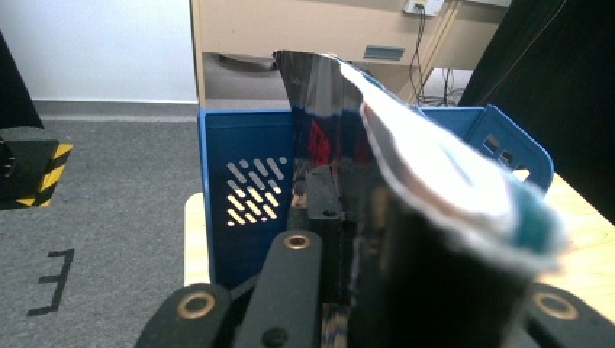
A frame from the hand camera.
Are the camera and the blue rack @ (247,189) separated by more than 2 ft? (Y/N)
N

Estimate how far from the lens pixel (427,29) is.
approximately 5.1 ft

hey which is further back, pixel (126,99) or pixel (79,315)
pixel (126,99)

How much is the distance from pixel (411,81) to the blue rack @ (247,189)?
approximately 5.7 ft

